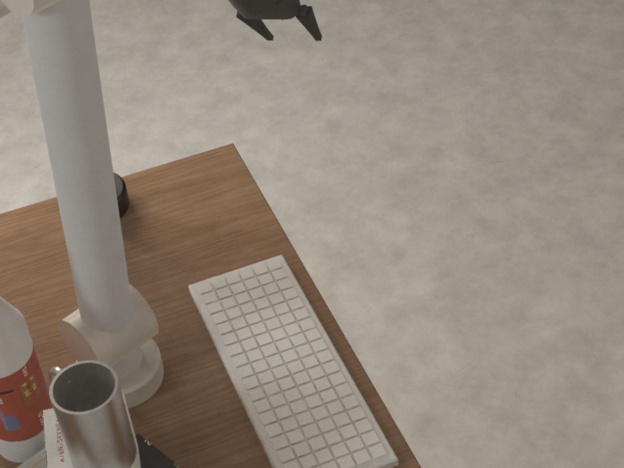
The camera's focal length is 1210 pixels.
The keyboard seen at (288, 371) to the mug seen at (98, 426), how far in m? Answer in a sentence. The Euclidean distance from the keyboard seen at (288, 371) to the mug seen at (98, 426) measures 0.35 m.
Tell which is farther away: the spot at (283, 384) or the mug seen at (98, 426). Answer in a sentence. Comparing the mug seen at (98, 426) and the spot at (283, 384), the more distant object is the spot at (283, 384).
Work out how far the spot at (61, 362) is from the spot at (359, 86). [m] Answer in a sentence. The segment joining the spot at (61, 362) and the spot at (359, 86) has a length of 1.53 m.
